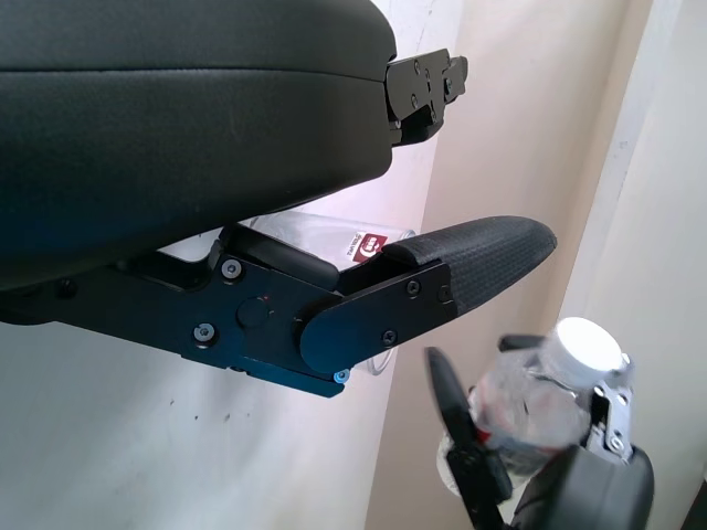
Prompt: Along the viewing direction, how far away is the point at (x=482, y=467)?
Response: The camera is separated from the point at (x=482, y=467) by 10.2 inches.

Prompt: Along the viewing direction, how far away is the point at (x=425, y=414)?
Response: The camera is separated from the point at (x=425, y=414) by 29.0 inches.

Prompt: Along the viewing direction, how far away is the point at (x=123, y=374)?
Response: The camera is separated from the point at (x=123, y=374) by 6.8 inches.

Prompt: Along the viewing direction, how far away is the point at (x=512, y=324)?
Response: The camera is separated from the point at (x=512, y=324) by 26.8 inches.

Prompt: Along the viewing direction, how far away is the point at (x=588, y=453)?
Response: The camera is separated from the point at (x=588, y=453) by 8.8 inches.

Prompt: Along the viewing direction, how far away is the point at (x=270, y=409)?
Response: The camera is separated from the point at (x=270, y=409) by 12.1 inches.

